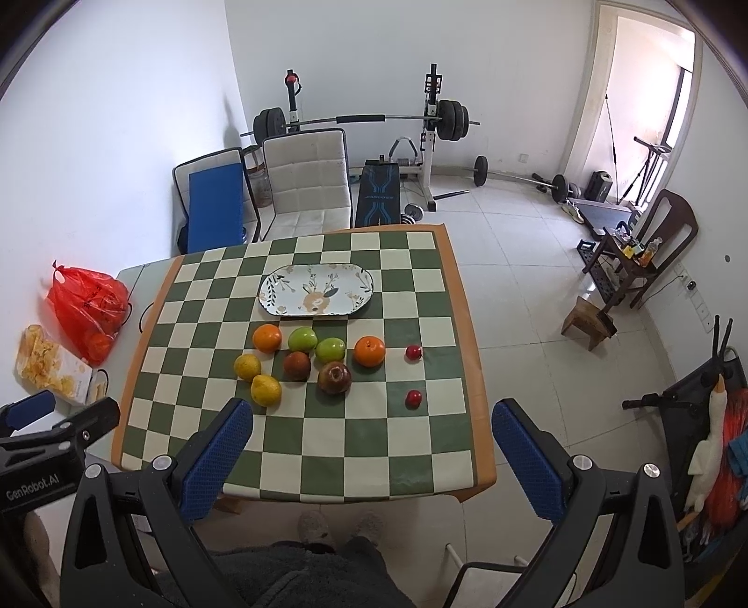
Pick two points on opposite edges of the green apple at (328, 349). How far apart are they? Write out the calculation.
Real span ~ 6.1 cm
Edge pixels: (315, 351), (345, 348)
Span in the image = sqrt((345 - 315)**2 + (351 - 348)**2) = 30 px
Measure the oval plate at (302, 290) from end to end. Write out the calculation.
Real span ~ 28.1 cm
Edge pixels: (259, 292), (373, 288)
Span in the image = sqrt((373 - 259)**2 + (292 - 288)**2) = 114 px
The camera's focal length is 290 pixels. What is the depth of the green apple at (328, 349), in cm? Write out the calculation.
Distance = focal length * real span / span in the image = 290 * 6.1 / 30 = 59.0 cm
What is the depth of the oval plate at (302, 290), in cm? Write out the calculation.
Distance = focal length * real span / span in the image = 290 * 28.1 / 114 = 71.5 cm
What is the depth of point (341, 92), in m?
1.72
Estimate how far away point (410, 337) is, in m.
0.62
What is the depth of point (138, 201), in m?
0.87
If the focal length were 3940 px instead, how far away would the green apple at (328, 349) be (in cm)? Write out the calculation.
Distance = focal length * real span / span in the image = 3940 * 6.1 / 30 = 801.1 cm
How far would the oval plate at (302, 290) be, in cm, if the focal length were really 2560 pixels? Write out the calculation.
Distance = focal length * real span / span in the image = 2560 * 28.1 / 114 = 631.0 cm
